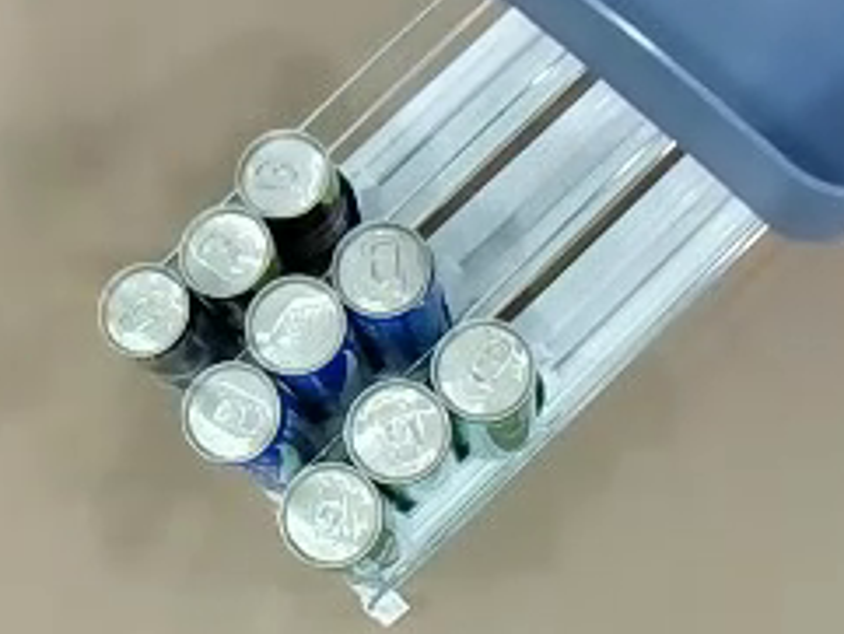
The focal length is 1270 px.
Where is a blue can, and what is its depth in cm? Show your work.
Location: (299, 324)
Endpoints: (274, 376), (344, 312)
Span in the image = sqrt((344 - 274)^2 + (376 - 312)^2) = 95 px
True span: about 4.7 cm
Distance = focal length * true span / span in the image = 1270 * 4.7 / 95 = 62.8 cm
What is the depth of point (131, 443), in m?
0.790
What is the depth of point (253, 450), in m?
0.629
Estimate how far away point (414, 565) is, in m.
0.743
